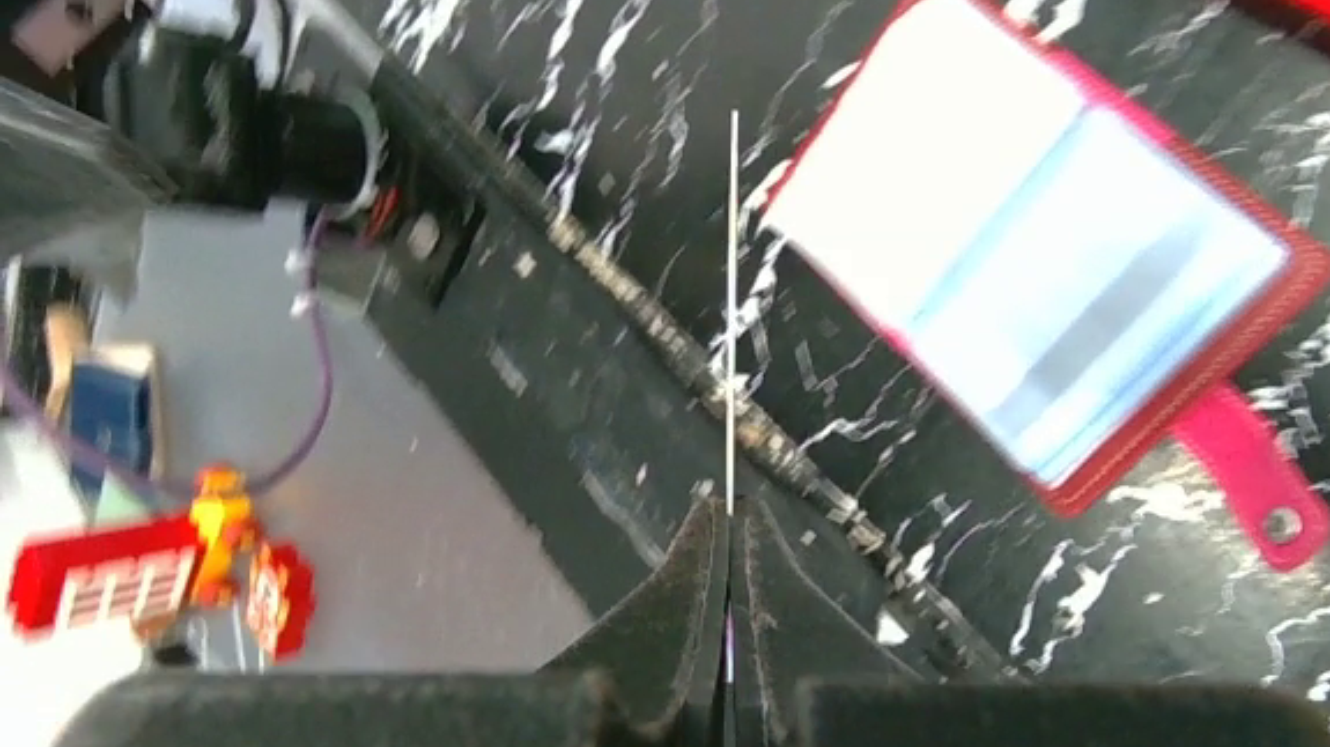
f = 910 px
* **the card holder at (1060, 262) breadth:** 10 cm
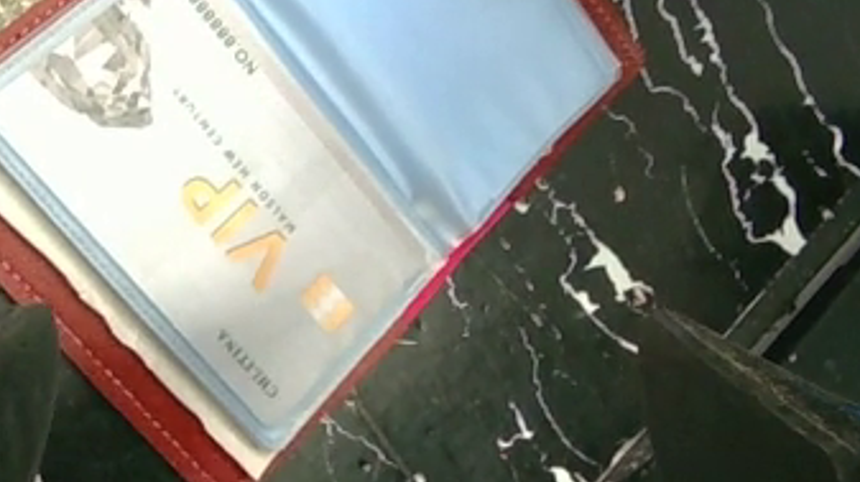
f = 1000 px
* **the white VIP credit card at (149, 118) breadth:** 6 cm
